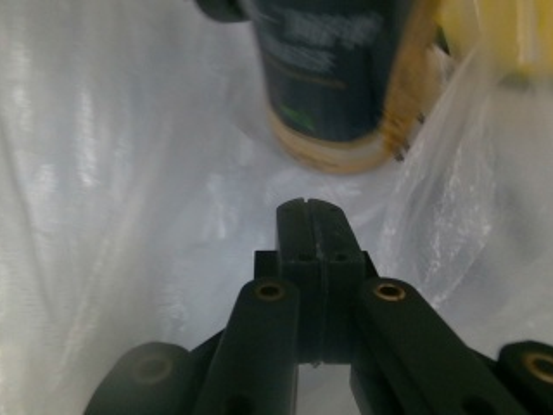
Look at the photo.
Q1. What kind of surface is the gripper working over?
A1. It's over a pale surface that looks like crinkled, translucent plastic sheeting.

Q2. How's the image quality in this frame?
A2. It's soft and blurry, so the printed text can't be read clearly.

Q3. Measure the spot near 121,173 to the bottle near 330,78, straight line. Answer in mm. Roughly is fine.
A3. 112 mm

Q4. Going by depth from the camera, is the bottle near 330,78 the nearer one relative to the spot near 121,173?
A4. Yes

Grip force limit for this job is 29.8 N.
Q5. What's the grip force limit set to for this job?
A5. 29.8 N

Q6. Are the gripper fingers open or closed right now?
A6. Closed, fingertips together

